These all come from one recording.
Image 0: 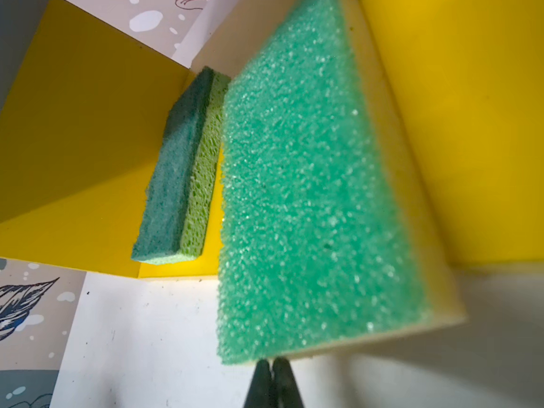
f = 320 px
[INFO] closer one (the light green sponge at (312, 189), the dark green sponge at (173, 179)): light green sponge
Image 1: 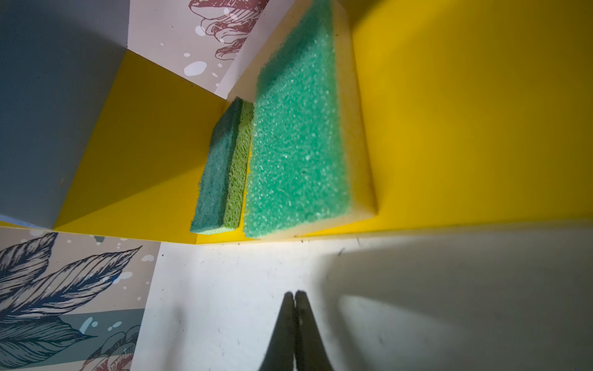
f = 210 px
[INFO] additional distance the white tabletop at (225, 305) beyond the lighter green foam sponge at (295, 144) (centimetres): 7.8
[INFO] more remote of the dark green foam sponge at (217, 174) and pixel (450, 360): dark green foam sponge at (217, 174)
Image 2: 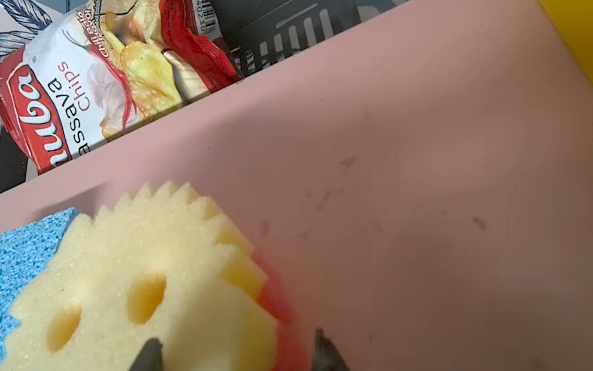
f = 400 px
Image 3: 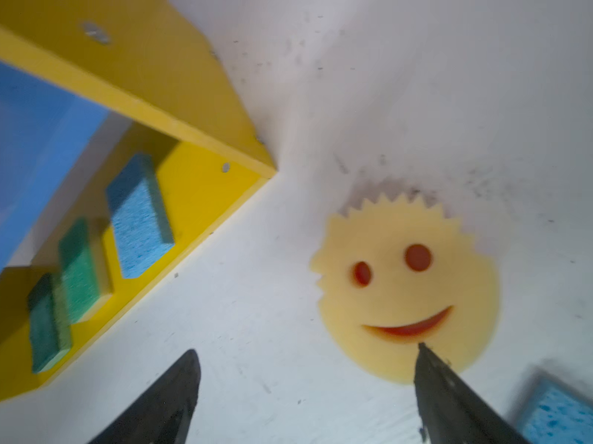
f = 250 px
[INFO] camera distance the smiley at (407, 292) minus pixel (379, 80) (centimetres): -5.7
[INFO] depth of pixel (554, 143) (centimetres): 14.1
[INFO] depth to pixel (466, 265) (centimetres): 12.5
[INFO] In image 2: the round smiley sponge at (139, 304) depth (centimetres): 11.4
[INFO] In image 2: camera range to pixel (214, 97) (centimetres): 21.8
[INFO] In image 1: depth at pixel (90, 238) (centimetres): 50.4
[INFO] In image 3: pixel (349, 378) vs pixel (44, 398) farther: pixel (44, 398)
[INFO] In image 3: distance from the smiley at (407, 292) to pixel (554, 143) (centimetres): 12.1
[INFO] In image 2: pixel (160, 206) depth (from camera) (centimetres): 13.2
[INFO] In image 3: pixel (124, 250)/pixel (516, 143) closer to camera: pixel (516, 143)
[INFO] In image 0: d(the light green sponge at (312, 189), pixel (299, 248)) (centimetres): 1.7
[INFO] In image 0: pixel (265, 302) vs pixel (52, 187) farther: pixel (52, 187)
